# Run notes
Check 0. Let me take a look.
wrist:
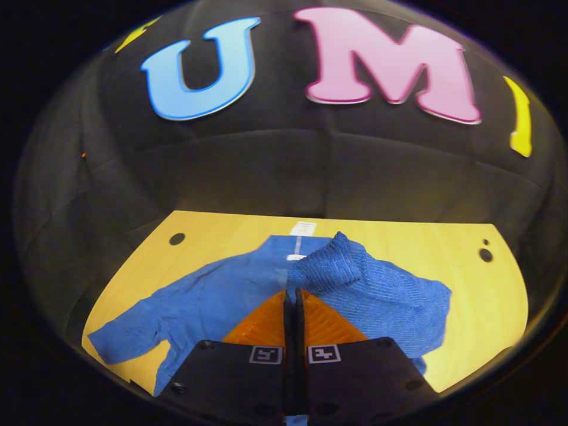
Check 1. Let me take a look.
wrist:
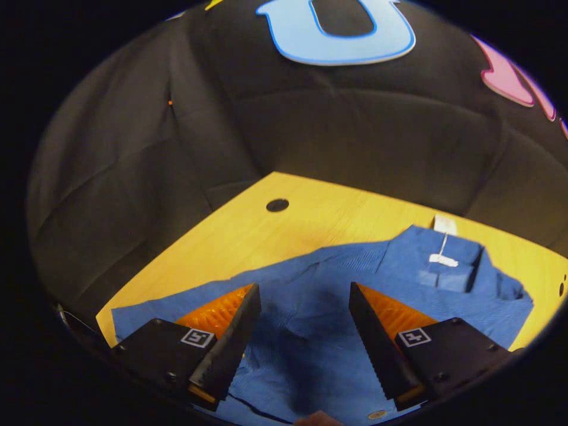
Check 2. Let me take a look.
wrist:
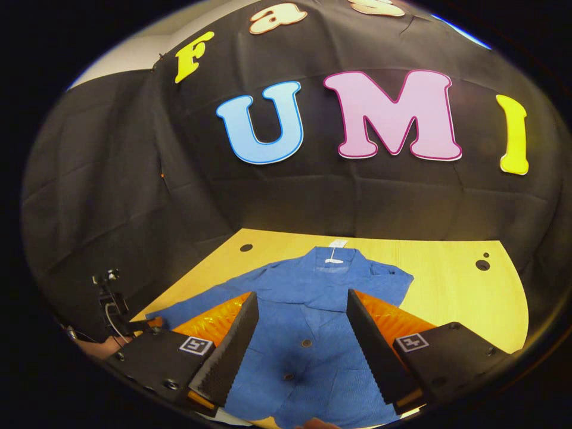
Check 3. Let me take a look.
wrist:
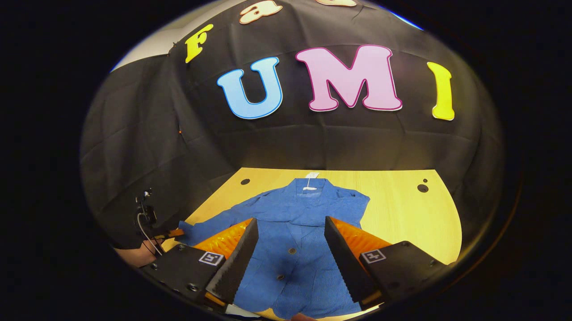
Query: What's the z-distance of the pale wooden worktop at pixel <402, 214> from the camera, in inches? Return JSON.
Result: {"result_in": 13.3}
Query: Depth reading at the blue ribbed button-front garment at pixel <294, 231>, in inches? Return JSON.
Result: {"result_in": 15.9}
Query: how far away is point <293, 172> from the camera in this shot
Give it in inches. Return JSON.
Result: {"result_in": 30.5}
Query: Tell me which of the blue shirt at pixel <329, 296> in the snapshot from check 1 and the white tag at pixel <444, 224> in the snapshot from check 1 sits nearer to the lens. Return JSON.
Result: {"result": "blue shirt"}
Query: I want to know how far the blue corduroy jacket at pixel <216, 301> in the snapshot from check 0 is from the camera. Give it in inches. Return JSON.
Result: {"result_in": 12.2}
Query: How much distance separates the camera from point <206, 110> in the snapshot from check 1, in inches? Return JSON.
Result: {"result_in": 20.3}
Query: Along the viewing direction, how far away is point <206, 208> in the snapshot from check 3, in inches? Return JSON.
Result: {"result_in": 24.7}
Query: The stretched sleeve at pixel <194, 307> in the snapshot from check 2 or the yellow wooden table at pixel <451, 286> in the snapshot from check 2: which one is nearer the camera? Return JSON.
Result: {"result": "yellow wooden table"}
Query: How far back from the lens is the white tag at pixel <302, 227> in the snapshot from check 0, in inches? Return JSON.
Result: {"result_in": 19.1}
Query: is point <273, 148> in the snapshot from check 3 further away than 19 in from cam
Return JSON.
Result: {"result": true}
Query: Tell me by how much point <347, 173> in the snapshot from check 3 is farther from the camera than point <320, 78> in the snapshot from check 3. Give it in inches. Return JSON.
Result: {"result_in": 8.2}
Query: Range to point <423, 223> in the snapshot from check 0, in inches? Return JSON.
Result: {"result_in": 17.1}
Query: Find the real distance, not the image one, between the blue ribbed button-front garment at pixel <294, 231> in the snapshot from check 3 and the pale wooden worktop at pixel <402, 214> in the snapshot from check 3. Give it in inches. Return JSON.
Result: {"result_in": 14.6}
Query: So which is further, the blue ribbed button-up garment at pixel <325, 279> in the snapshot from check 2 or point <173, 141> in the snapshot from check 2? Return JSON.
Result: {"result": "point <173, 141> in the snapshot from check 2"}
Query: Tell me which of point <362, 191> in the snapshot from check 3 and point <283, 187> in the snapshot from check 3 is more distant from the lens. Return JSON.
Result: {"result": "point <283, 187> in the snapshot from check 3"}
